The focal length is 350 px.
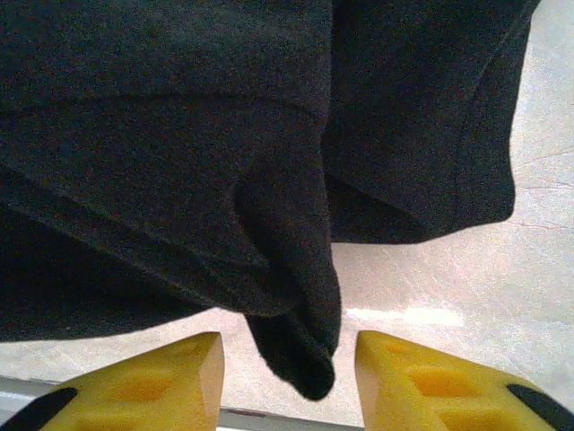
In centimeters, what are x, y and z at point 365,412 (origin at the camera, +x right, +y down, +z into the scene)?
(2.0, 4.7, 8.4)

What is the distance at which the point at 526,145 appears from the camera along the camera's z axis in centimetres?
13.0

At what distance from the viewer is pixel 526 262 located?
13.5 centimetres

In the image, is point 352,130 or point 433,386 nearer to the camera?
point 433,386

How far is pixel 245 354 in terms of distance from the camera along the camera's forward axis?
15.9cm

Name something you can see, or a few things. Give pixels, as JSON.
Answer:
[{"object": "t-shirt", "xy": [296, 346]}]

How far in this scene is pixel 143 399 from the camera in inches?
2.87

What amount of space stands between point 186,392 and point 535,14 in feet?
0.53

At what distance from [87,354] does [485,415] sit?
179mm

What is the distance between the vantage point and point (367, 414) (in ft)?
0.27

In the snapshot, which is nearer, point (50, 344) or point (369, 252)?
point (369, 252)

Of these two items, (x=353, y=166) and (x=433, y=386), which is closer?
(x=433, y=386)

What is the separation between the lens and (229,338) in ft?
0.53

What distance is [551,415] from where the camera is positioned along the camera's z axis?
0.06 meters

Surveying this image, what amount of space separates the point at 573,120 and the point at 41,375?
0.26m

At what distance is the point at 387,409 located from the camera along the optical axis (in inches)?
2.61

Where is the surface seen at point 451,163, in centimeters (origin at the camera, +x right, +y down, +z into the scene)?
(6.1, -1.9, 12.6)

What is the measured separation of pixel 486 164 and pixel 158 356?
0.12 metres
